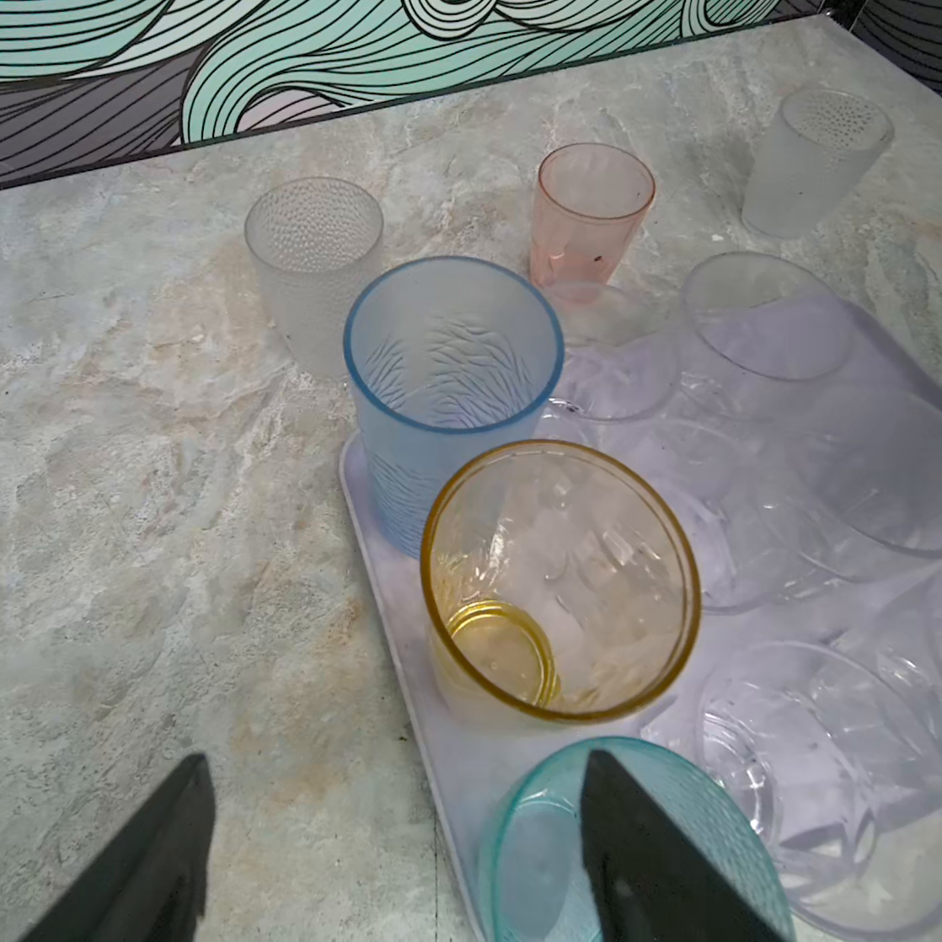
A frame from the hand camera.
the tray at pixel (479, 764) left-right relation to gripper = Right.
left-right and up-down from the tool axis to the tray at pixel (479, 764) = Right: 4.1 cm and down: 16.0 cm.
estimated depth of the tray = 27.2 cm.
